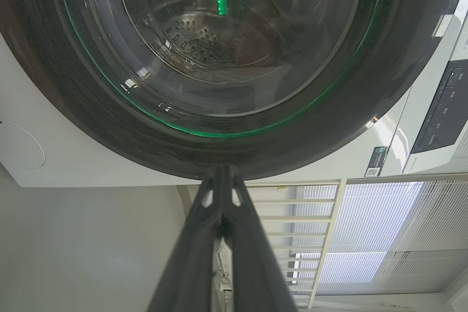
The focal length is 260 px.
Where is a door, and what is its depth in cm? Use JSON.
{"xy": [222, 146], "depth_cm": 36.9}
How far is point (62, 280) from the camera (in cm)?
63.5
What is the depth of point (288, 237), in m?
1.93
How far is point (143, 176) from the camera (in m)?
0.46
